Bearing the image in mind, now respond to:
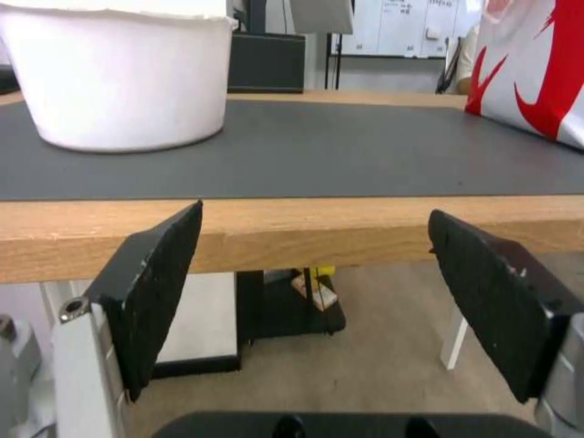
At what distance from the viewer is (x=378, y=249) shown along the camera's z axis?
0.690 ft

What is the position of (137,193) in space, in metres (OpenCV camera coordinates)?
(-0.115, -0.014, 0.223)

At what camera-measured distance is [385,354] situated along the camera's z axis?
117.5 centimetres

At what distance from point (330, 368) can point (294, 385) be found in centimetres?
15.2

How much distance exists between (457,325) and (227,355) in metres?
0.85

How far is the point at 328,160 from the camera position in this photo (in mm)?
302

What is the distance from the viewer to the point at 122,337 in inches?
3.17

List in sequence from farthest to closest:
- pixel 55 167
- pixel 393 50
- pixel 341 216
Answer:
pixel 393 50
pixel 55 167
pixel 341 216

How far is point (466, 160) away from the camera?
12.90 inches

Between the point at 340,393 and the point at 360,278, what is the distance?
23.09 inches

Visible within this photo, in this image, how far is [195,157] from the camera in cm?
28.8

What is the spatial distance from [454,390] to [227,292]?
0.87m

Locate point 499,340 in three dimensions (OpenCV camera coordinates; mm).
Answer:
(63, 28, 88)

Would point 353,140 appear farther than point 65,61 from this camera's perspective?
Yes

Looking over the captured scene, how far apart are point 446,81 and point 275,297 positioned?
1.75 m

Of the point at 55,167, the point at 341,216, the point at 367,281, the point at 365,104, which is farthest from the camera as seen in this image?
the point at 367,281

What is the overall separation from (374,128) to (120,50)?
31.7 cm

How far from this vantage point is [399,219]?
212mm

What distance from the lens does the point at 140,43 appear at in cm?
24.6

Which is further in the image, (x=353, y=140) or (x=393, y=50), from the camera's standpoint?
(x=393, y=50)

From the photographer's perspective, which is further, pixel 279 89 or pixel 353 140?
pixel 279 89

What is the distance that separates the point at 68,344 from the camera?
0.07 meters

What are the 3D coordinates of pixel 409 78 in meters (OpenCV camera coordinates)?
(1.260, -1.097, 3.099)
